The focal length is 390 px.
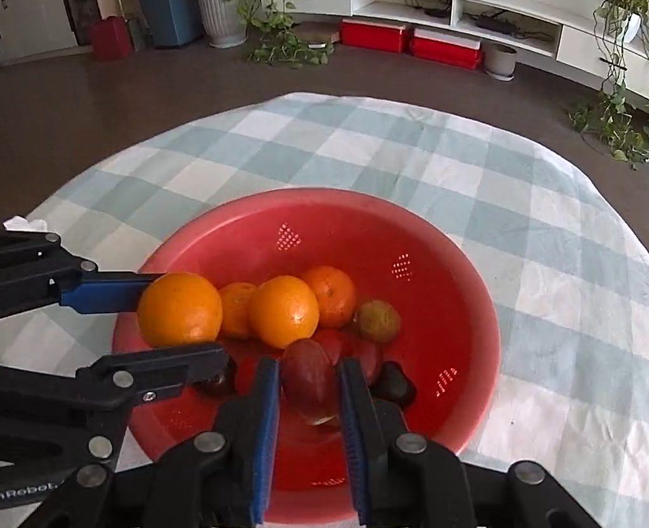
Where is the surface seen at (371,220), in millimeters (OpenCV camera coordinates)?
(30, -27, 244)

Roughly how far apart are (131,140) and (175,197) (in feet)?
4.327

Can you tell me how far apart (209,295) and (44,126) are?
2.216m

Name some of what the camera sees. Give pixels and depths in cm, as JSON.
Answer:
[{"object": "bowl", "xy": [465, 274], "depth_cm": 20.5}, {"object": "small red tomato", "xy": [309, 380], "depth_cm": 11.5}, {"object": "orange", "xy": [179, 309], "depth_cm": 14.4}]

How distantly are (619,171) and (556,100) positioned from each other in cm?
54.8

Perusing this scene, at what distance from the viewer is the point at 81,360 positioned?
230 mm

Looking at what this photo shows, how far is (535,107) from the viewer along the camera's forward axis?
1458 mm

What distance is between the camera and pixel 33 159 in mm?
1413

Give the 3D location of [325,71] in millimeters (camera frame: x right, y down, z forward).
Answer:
(12, -901, 1679)

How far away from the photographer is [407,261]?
0.785ft

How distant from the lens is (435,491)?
0.063 m

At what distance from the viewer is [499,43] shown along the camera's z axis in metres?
1.575

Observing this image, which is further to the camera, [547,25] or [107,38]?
[107,38]

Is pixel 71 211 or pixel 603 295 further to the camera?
pixel 71 211

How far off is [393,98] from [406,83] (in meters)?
0.174

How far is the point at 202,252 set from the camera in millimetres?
233

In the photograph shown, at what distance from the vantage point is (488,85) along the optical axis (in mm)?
1582

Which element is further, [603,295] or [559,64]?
[559,64]
